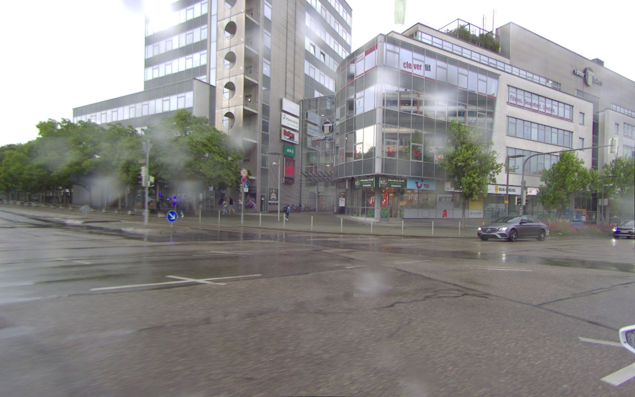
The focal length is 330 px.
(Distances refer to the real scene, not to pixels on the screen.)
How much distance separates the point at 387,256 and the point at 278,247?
3.75m

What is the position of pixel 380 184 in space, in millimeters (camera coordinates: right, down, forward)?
(5913, -1540, 32038)

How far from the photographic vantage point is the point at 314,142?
47.0 m

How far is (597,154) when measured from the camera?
5302cm

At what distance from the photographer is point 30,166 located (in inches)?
1650

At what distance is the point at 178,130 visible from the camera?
33013 mm

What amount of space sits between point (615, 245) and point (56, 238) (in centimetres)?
2218

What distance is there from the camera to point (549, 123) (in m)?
43.6

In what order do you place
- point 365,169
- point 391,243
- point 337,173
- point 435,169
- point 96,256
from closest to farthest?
1. point 96,256
2. point 391,243
3. point 365,169
4. point 435,169
5. point 337,173

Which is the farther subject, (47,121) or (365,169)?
(47,121)

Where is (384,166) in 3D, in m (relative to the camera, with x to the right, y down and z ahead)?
(5.82, -2.99, 29.35)

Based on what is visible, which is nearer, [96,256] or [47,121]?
[96,256]

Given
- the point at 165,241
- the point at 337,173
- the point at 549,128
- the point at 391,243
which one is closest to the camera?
the point at 391,243

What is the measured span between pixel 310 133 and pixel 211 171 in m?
23.3

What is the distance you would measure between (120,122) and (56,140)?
9.62m

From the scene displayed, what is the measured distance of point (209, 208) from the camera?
43.6 m

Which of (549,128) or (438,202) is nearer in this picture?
(438,202)

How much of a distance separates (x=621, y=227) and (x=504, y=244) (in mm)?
22900

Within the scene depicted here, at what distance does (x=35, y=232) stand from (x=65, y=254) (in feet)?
20.1

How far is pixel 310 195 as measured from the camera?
5683 centimetres

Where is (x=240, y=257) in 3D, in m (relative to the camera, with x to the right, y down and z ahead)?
(-6.07, 4.15, 25.04)

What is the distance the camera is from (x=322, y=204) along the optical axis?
55784 mm

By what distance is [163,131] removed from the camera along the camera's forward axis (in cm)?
3261
